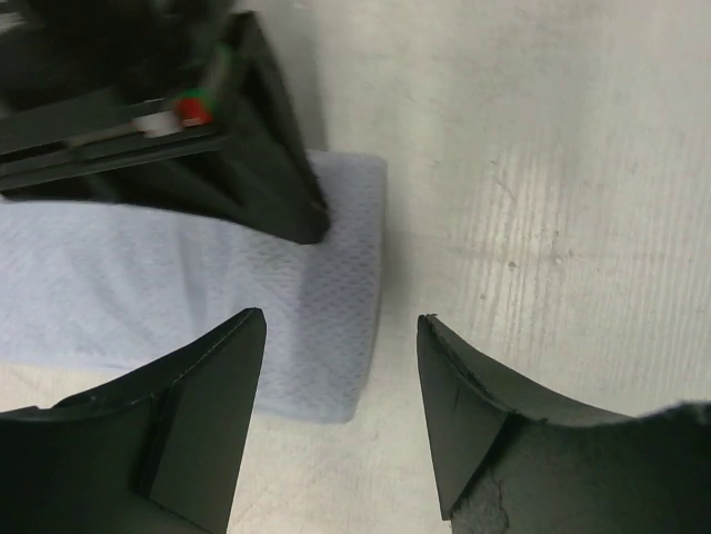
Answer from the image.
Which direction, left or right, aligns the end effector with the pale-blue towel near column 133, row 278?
Left

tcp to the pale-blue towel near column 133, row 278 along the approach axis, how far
About 2.3 in

